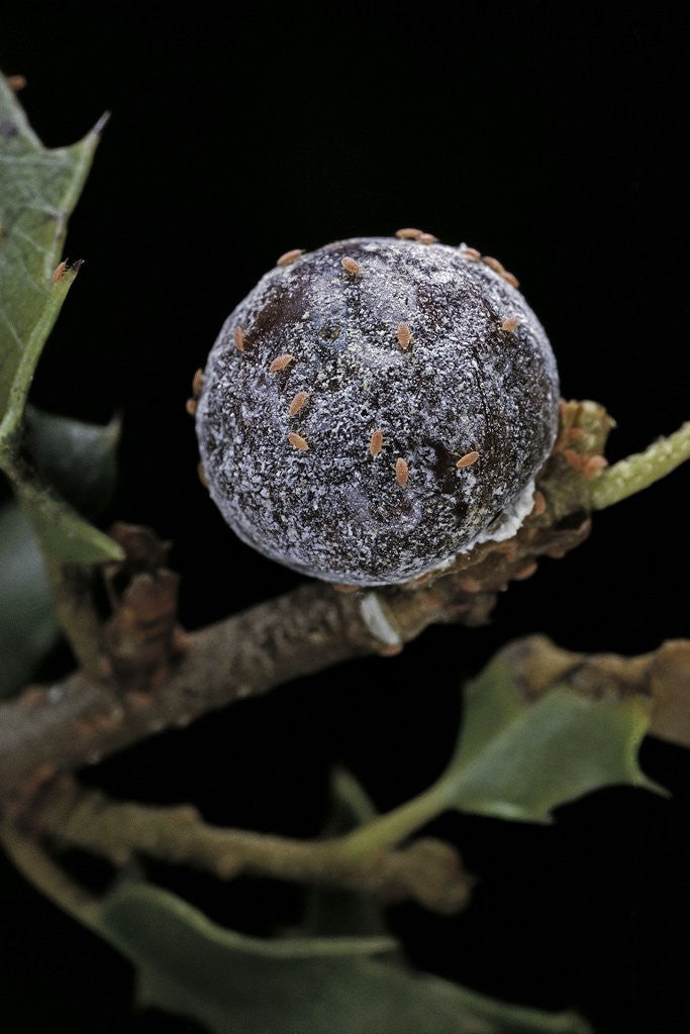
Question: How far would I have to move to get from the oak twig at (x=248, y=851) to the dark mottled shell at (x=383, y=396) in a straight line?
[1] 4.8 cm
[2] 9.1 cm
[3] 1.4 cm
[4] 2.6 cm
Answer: [3]

